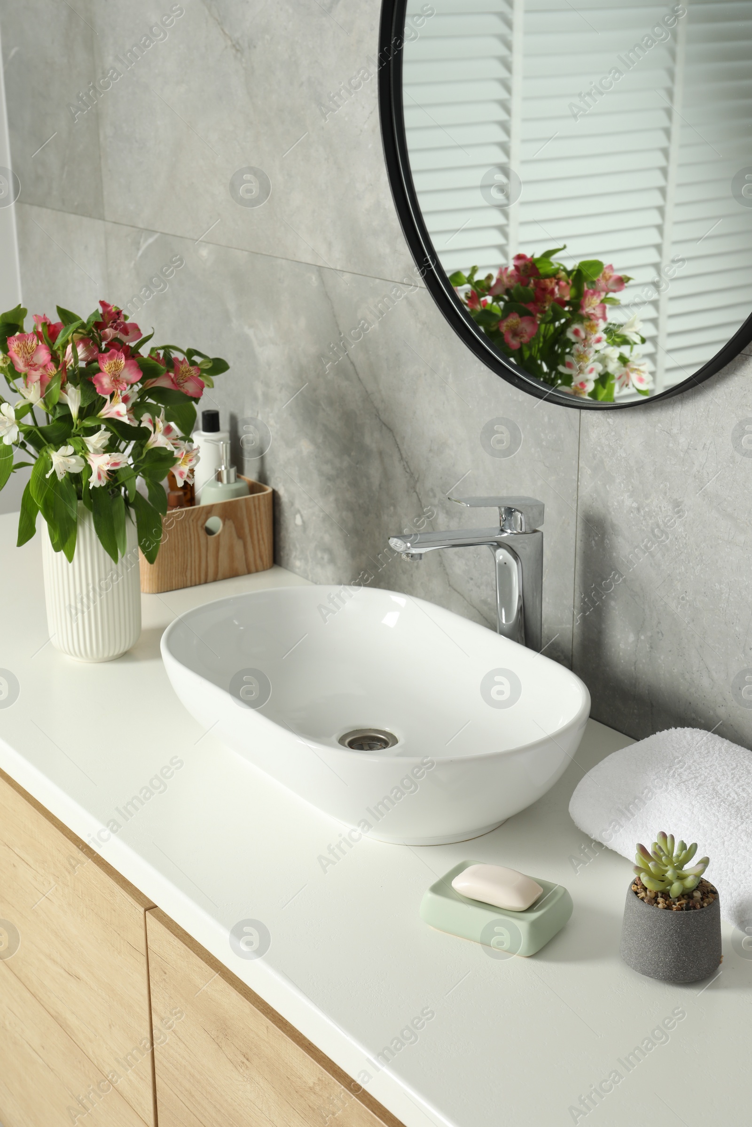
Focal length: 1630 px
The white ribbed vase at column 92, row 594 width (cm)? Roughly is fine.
roughly 11 cm
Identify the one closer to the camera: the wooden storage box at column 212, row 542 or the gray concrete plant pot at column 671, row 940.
the gray concrete plant pot
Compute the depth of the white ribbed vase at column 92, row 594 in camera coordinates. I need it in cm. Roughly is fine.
roughly 184 cm
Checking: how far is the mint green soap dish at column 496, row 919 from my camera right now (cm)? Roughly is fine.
roughly 135 cm
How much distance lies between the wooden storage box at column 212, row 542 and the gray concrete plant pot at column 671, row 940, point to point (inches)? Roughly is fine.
roughly 39 in
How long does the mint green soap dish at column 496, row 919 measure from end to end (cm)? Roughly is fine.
roughly 12 cm
